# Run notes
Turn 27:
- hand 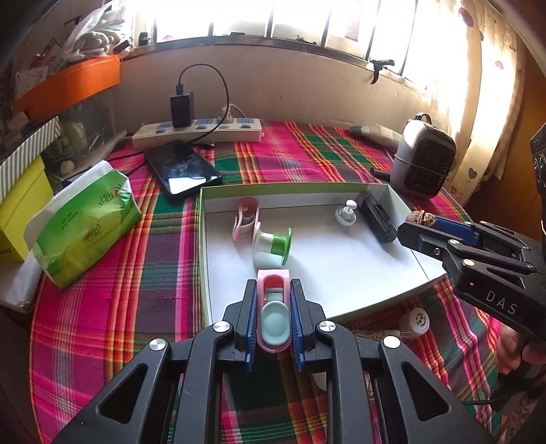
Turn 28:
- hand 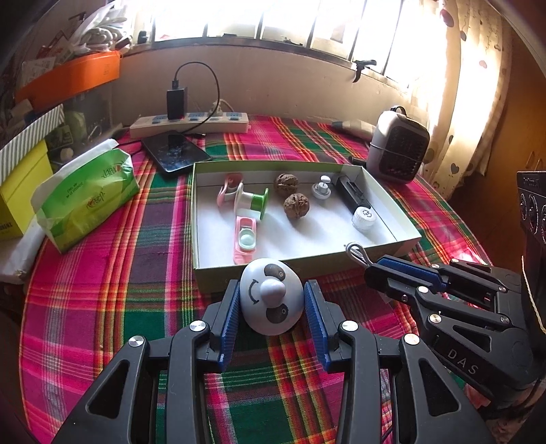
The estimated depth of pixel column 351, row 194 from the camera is 26 cm.
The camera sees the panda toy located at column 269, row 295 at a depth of 10 cm.
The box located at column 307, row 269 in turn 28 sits 17 cm from the camera.
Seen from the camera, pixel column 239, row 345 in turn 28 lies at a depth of 14 cm.
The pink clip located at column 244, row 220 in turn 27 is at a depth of 21 cm.
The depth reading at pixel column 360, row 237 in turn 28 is 23 cm.
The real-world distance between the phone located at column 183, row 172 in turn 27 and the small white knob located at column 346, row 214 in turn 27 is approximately 22 cm.
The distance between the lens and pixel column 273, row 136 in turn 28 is 41 cm.
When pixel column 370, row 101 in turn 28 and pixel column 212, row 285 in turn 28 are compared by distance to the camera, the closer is pixel column 212, row 285 in turn 28.
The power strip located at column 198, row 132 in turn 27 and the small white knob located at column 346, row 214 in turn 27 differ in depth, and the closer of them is the small white knob.
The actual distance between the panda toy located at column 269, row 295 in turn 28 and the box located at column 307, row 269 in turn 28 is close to 7 cm.
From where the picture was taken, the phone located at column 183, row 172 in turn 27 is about 26 cm away.
